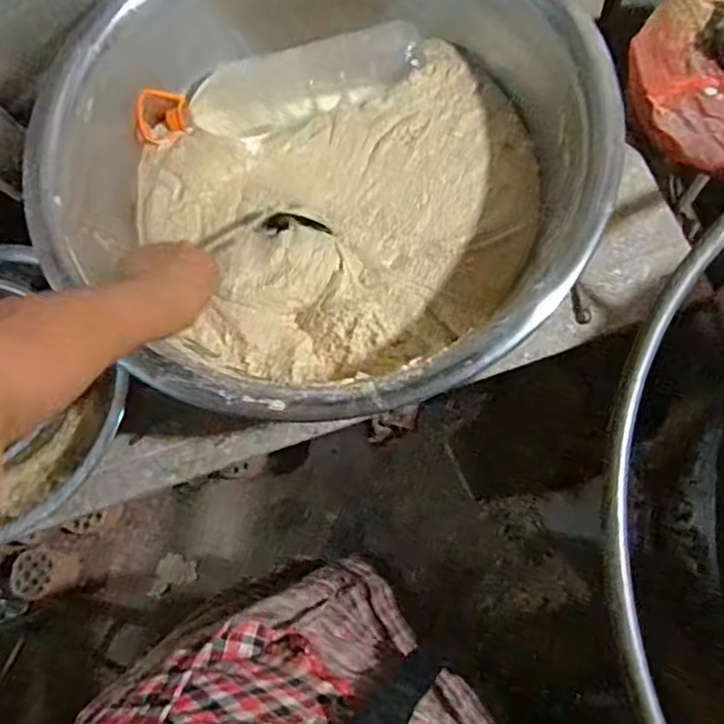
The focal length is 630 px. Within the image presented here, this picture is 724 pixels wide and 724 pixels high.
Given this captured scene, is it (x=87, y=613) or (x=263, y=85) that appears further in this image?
(x=87, y=613)

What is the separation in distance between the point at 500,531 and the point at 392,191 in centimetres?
81.3

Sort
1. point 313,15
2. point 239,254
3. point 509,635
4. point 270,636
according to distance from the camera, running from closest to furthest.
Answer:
point 270,636, point 239,254, point 313,15, point 509,635

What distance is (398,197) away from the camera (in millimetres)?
752

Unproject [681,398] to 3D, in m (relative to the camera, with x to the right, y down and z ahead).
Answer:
(0.398, 0.045, 0.769)

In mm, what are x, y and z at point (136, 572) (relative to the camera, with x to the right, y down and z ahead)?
(-463, 433, 1353)

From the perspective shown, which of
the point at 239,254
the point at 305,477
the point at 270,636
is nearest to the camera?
the point at 270,636

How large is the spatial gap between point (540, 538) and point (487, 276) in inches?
28.48

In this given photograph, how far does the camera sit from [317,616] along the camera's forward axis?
23.93 inches

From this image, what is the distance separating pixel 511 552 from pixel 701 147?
0.85m

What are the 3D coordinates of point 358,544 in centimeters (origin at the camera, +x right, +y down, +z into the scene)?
(-0.6, 38.1, 134.7)

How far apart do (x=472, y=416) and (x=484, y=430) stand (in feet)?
0.12

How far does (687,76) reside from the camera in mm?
727

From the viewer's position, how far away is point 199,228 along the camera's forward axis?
0.78 meters

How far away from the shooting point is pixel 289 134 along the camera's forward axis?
791 mm

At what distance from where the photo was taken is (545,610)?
1210 mm

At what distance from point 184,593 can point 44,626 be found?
0.885ft

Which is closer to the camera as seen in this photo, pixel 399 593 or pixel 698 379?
pixel 698 379

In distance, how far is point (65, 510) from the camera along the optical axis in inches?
29.01

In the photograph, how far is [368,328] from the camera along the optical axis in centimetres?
70.6

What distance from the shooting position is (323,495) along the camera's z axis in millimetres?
1361

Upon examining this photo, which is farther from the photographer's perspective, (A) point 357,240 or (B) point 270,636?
(A) point 357,240

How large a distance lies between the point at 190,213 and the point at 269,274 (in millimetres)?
141
